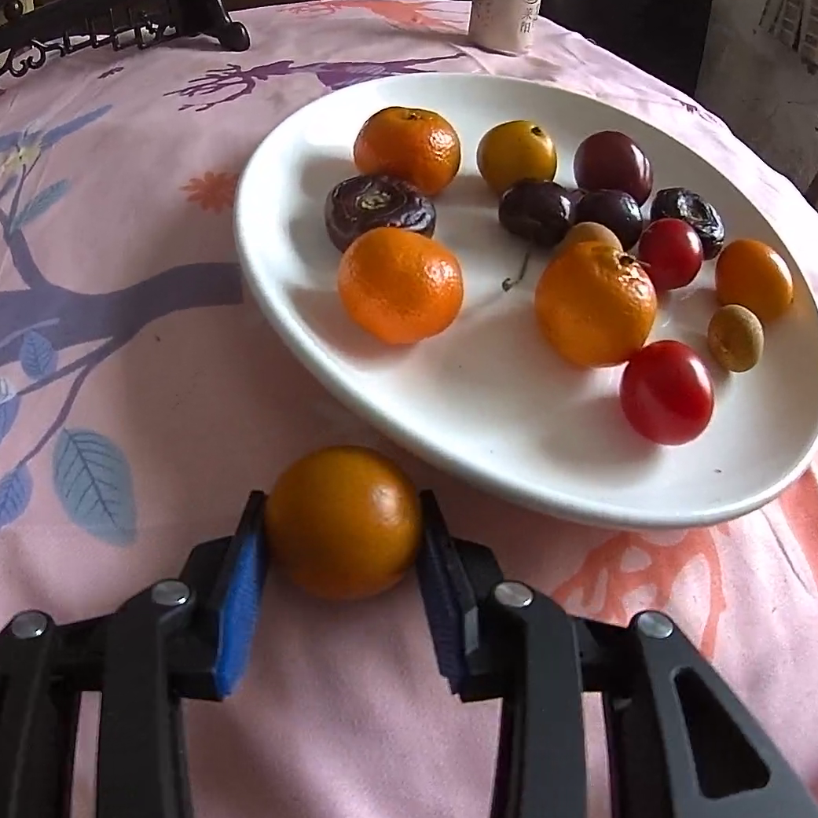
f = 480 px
- Do you know how wide the orange fruit at pixel (x=344, y=522) is? A rough figure will do. Tell me briefly.
- That'd be about 34mm.
- Camera distance of the white plate at pixel (x=497, y=448)? A rough figure will do. Tell me briefly.
- About 127mm from the camera.
- What distance separates the desk at pixel (x=26, y=432) from the camera? A rough figure will do. Tell me briefly.
- The depth is 140mm.
